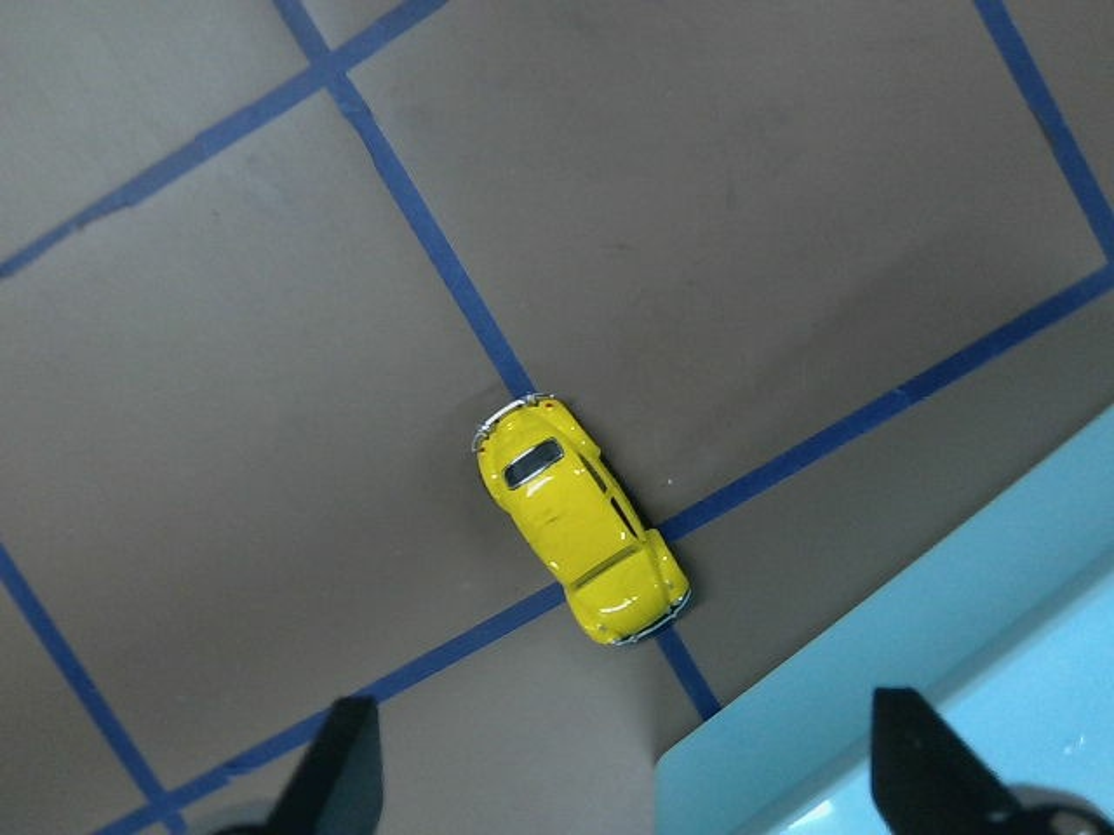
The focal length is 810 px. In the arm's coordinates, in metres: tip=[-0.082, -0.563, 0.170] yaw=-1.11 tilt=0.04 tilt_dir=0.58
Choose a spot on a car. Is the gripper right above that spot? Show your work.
Car: at (543, 470)
Spot straight below the gripper: (595, 540)
Gap right in the picture ≈ -0.019 m
Gap up in the picture ≈ 0.027 m
Picture right, in the arm's axes = (cos(yaw), sin(yaw)) = (cos(-1.11), sin(-1.11)) = (0.445, -0.896)
Picture up, in the arm's axes = (-sin(yaw), cos(yaw)) = (0.896, 0.445)
Move = gap right × picture right + gap up × picture up = -0.019 × (0.445, -0.896) + 0.027 × (0.896, 0.445) = (0.016, 0.029) m
New position = tip + move = (-0.082, -0.563) + (0.016, 0.029) = (-0.066, -0.534) m
Distance to move = √(0.016² + 0.029²) = 0.033 m
Lined up (within 0.02 m)? 0.033 ≥ 0.02, so no
